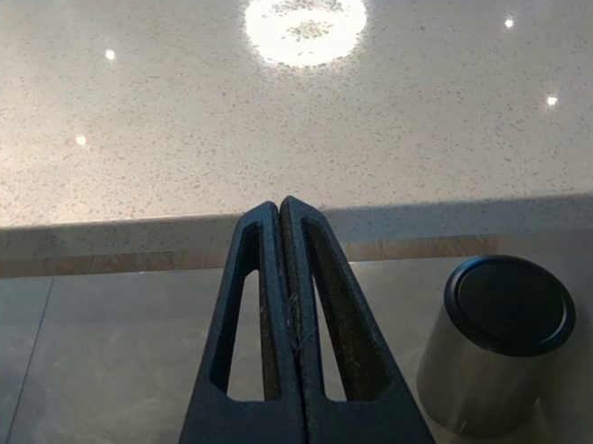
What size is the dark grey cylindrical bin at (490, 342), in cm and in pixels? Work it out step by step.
Physical span: about 34.9 cm
Edge pixels: (448, 428), (531, 262)
Span in the image = sqrt((531 - 448)^2 + (428 - 262)^2) = 186 px
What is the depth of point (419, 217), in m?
0.410
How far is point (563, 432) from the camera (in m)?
1.032
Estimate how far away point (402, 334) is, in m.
1.239
